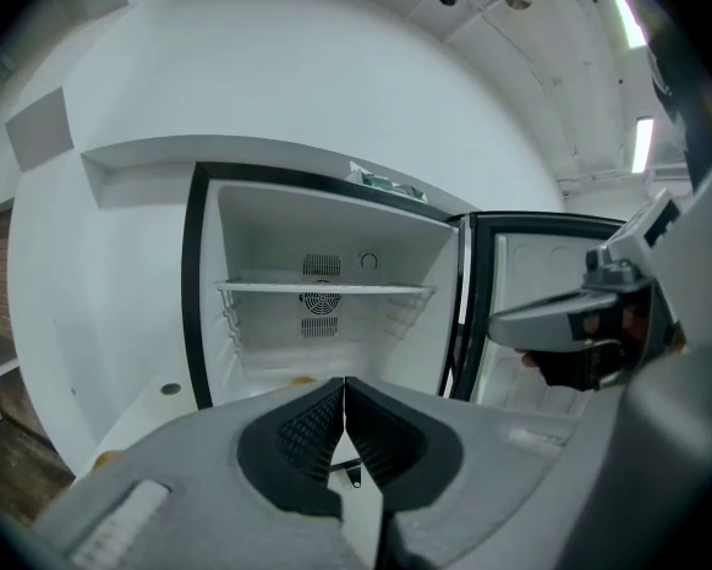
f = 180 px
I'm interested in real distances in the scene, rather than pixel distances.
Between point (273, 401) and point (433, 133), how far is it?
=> Roughly 37.8 inches in a straight line.
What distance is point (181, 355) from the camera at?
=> The camera is 5.8 inches from point (181, 355).
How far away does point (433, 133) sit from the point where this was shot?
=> 24.6 inches from the camera.
